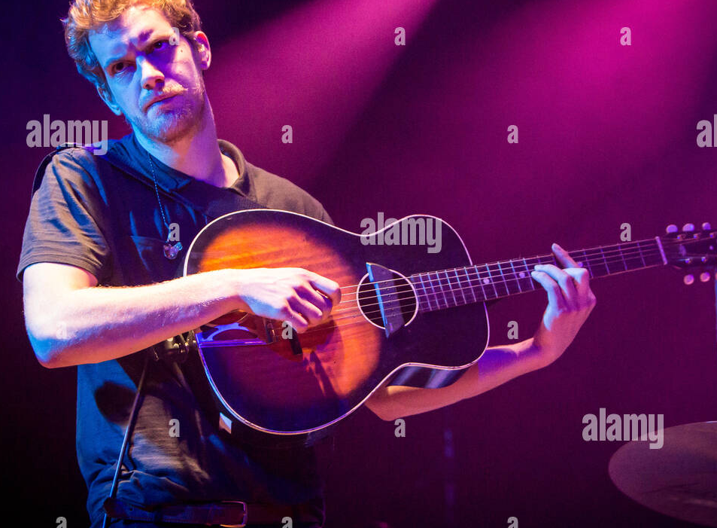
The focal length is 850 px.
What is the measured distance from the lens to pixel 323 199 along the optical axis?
3.63 metres

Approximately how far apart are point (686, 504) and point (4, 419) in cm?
252

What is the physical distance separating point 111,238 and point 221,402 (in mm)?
552

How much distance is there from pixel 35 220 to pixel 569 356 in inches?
92.6

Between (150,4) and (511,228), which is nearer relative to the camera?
(150,4)

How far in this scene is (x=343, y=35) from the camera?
3.69m

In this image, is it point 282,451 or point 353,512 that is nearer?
point 282,451

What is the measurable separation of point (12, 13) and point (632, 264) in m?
2.56

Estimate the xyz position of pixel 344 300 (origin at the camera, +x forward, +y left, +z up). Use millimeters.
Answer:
(2544, 42, -108)

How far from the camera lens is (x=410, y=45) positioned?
373cm

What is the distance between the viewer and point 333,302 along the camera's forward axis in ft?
7.65

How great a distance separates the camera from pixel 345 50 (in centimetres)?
369

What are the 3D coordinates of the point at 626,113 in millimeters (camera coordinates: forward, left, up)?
(3778, -1208, 679)

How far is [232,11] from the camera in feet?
11.8

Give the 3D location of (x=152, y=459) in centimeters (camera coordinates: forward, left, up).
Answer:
(214, 51, -49)

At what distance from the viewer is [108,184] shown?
241 centimetres

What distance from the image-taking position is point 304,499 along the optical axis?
7.51 ft

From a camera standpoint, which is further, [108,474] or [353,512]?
[353,512]

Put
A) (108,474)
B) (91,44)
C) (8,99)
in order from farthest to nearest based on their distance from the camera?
(8,99), (91,44), (108,474)

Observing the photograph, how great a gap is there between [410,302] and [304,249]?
0.36 meters

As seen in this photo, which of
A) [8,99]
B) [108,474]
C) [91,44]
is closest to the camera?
[108,474]

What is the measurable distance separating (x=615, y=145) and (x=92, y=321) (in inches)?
100

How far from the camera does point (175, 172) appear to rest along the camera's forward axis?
99.7 inches
